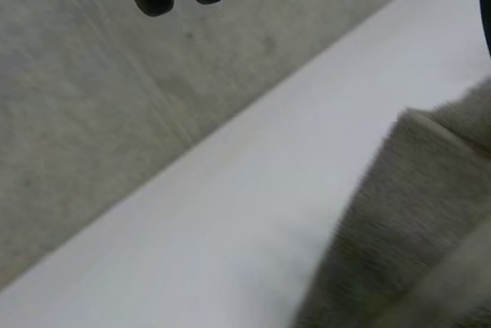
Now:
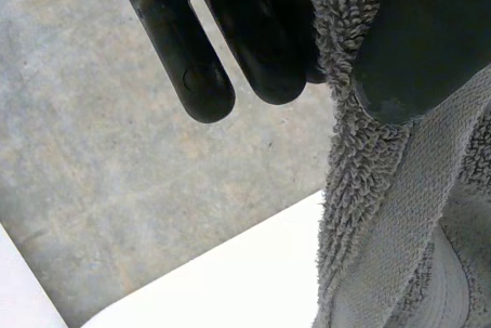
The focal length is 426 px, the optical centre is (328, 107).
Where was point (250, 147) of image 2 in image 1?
[1, 192]
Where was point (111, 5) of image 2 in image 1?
out of view
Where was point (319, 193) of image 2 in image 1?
[97, 221]
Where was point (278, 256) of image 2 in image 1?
[33, 308]
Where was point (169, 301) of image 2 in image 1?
out of view
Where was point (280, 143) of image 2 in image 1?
[40, 180]
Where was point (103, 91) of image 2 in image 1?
out of view
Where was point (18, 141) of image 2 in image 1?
out of view
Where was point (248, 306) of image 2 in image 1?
out of view
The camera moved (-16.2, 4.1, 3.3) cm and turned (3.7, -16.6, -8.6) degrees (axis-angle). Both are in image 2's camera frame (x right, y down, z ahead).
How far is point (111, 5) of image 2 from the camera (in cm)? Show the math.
Same point in image 1: out of view, so can't triangulate
Depth by eye ≈ 57.2 cm
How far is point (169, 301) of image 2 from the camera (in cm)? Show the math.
Same point in image 1: out of view, so can't triangulate
Depth by eye ≈ 53.3 cm
